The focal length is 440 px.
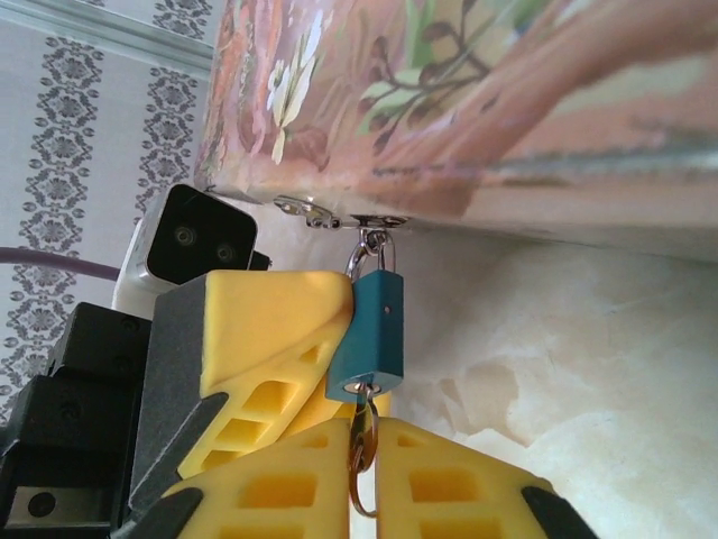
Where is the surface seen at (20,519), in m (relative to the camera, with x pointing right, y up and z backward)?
(-0.084, -0.061, -0.109)

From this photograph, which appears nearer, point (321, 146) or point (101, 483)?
point (321, 146)

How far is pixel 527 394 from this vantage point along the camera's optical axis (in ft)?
0.47

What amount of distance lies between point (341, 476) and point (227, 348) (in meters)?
0.04

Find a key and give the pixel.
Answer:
[360,432]

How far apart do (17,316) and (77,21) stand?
416 mm

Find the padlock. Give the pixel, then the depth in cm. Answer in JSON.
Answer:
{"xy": [375, 323], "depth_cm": 9.8}

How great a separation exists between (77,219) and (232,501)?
674 mm

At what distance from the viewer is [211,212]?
0.602 feet

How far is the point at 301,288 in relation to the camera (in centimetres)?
10.5

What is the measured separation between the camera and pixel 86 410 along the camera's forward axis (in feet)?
0.41

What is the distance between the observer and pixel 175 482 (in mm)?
104

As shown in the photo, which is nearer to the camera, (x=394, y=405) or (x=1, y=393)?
(x=394, y=405)

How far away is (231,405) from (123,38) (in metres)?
0.74

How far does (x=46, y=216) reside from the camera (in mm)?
593

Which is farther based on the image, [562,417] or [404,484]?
[562,417]

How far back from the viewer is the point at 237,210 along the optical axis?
0.631 ft

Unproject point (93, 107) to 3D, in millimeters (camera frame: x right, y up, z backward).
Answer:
(-385, 242, -633)

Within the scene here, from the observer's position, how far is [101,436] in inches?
4.90
